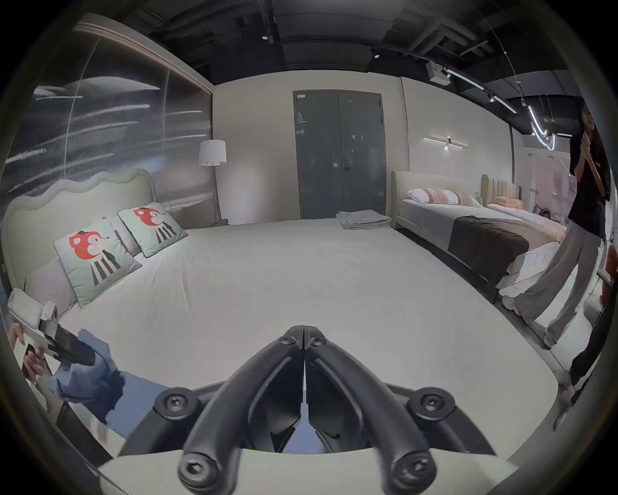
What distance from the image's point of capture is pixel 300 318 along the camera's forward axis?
39.7cm

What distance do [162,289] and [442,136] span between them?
4.100 m

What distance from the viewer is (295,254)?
0.746 metres

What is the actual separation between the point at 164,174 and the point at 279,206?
1770mm

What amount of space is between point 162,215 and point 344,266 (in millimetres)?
1273

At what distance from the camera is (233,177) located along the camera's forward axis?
2.659 m

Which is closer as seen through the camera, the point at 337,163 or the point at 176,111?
the point at 176,111

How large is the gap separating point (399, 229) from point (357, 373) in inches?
121.59

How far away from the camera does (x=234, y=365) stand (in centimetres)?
27.4

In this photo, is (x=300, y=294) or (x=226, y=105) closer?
(x=300, y=294)

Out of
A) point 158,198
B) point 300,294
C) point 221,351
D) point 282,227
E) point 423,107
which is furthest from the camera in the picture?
point 423,107

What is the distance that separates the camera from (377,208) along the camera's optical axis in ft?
9.494

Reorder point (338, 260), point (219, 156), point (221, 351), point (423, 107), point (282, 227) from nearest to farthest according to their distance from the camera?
point (221, 351), point (338, 260), point (282, 227), point (219, 156), point (423, 107)

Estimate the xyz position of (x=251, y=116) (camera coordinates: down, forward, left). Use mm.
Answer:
(-2098, 2320, 915)

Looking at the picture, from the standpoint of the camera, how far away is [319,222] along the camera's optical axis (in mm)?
1256

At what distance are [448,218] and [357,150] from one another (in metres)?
1.767

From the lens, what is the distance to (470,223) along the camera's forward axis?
3.873 feet

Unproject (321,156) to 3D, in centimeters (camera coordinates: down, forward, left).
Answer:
(-142.4, 259.3, -18.4)

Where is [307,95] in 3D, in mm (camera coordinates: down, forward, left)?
(-2404, 2217, 20)

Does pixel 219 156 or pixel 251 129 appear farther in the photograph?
pixel 251 129

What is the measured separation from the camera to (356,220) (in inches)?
42.54

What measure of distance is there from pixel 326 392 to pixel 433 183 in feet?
11.003

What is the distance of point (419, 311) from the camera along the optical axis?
377 millimetres
